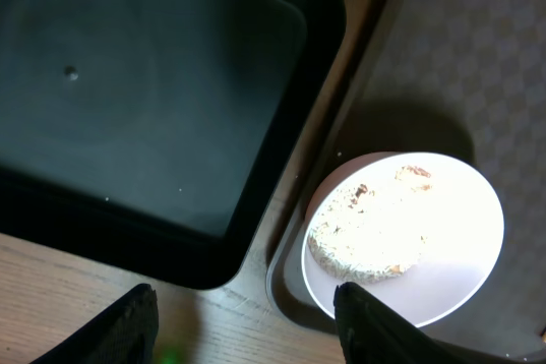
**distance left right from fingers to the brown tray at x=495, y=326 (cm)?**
21.5cm right

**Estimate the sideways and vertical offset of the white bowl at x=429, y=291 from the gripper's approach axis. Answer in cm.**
12.1cm right, then 8.3cm down

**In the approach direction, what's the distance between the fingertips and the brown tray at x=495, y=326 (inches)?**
5.0in

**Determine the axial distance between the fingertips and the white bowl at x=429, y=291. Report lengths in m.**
0.089m

